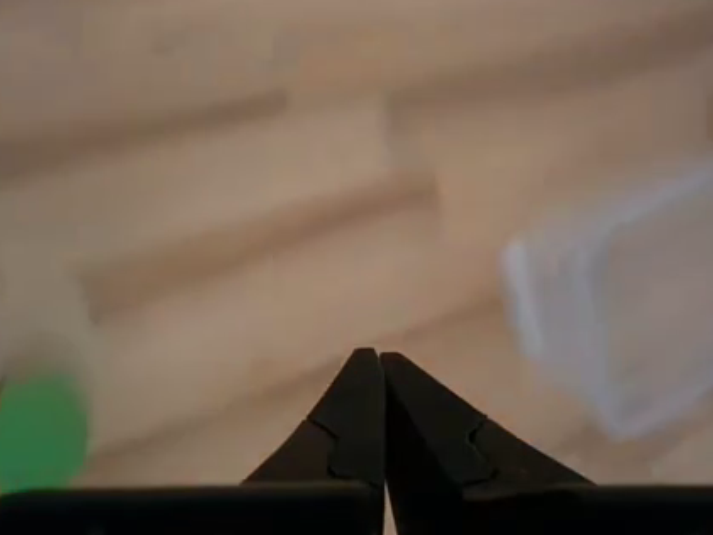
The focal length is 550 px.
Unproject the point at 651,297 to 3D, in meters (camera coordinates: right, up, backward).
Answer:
(0.221, -0.023, -0.421)

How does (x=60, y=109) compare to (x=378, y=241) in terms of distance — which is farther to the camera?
(x=378, y=241)

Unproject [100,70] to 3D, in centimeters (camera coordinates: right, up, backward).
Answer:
(-11.9, 9.1, -25.1)

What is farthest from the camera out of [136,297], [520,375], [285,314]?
[520,375]

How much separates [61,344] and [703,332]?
467 mm

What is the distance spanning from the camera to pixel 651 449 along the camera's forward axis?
0.446 metres

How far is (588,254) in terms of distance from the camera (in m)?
0.390

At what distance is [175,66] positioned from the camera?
0.264 m

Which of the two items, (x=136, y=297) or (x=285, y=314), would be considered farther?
(x=285, y=314)

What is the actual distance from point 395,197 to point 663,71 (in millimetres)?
227

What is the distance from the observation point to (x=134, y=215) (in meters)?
0.264

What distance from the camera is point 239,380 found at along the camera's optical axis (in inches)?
11.68

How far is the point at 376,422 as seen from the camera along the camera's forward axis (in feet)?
0.244

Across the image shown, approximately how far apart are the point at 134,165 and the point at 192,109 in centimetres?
3.9

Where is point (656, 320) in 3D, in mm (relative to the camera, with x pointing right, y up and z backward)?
(229, -41, -427)

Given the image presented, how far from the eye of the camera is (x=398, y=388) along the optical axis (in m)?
0.087

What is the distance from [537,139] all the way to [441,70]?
82 mm

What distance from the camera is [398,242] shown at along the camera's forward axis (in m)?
0.327

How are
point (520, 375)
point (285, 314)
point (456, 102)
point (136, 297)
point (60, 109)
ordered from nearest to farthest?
1. point (60, 109)
2. point (136, 297)
3. point (285, 314)
4. point (456, 102)
5. point (520, 375)

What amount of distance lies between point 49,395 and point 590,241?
0.347 m

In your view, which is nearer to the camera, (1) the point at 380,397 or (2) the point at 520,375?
(1) the point at 380,397

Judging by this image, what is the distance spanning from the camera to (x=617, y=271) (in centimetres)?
40.3

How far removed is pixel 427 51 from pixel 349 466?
298 millimetres
